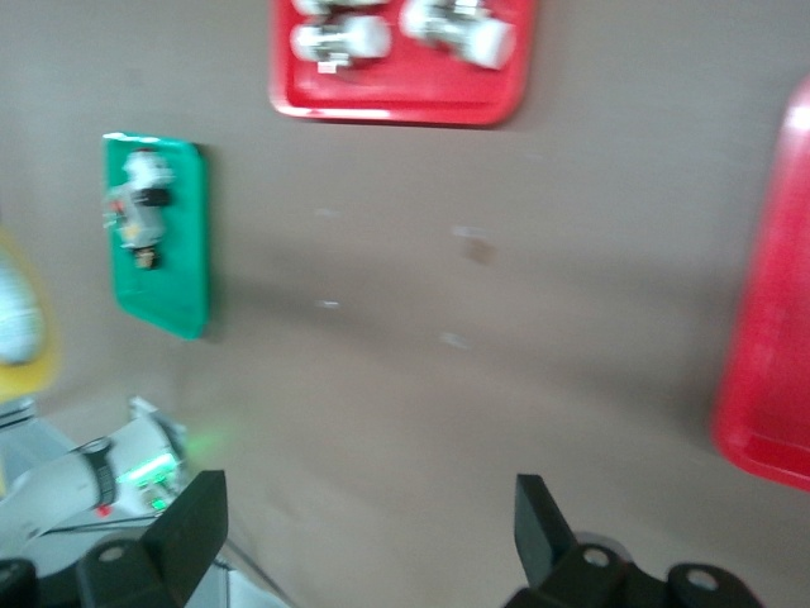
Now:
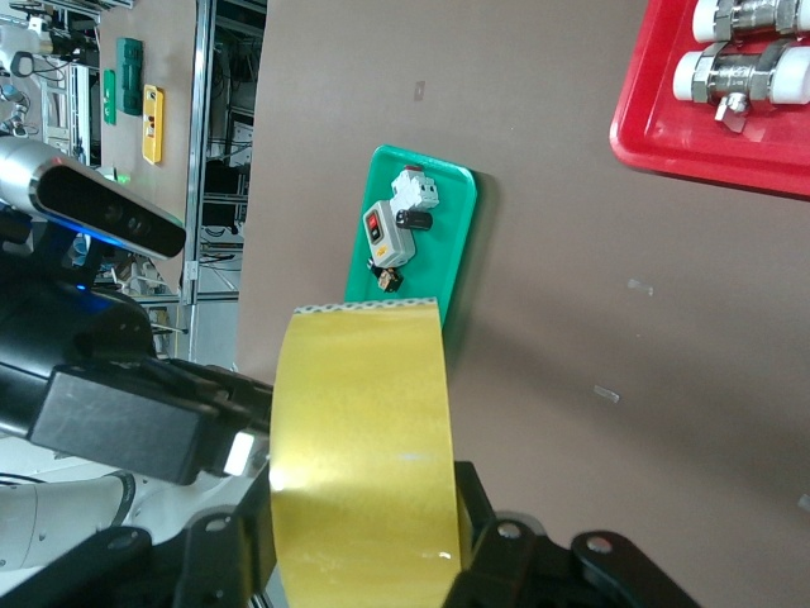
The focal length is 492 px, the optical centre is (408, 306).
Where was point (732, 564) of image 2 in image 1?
[425, 399]
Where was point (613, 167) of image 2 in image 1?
[288, 122]
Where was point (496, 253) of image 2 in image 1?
[230, 212]
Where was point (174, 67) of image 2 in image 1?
out of view
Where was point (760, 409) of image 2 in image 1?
[413, 282]
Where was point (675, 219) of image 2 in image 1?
[336, 155]
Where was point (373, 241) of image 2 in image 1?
[122, 223]
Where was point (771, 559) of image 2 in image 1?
[442, 385]
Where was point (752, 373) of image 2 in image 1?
[403, 257]
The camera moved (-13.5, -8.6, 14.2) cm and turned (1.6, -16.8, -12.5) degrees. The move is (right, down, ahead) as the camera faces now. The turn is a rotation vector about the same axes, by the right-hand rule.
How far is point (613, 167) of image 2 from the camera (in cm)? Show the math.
Match in image 1: (288, 122)
Lens distortion: small
With the camera's turn undone = (288, 122) rotated by (-1.6, 16.8, 12.5) degrees = (474, 135)
Shift in x = 474 − 613 = -139 px
Pixels from centre = 474 − 408 = 66 px
Depth = (focal length × move right − pixels from centre × move ahead) ÷ shift = (492 × (-13.5) − 66 × 14.2) ÷ (-139) = (-6642 − 937.2) ÷ (-139) = -7579.2 ÷ (-139) = 54.5 cm
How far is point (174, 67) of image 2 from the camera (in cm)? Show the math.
Match in image 1: out of view, so can't triangulate
Depth by eye ≈ 198.4 cm
